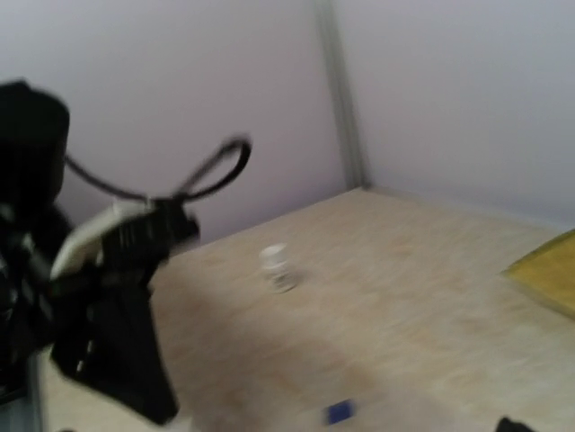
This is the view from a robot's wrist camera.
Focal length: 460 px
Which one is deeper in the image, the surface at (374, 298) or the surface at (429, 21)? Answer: The surface at (429, 21).
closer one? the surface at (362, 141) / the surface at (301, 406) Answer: The surface at (301, 406).
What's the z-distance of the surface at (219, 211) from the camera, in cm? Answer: 91.9cm.
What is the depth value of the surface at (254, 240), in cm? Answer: 82.3cm.
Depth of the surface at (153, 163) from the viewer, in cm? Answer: 83.4cm.
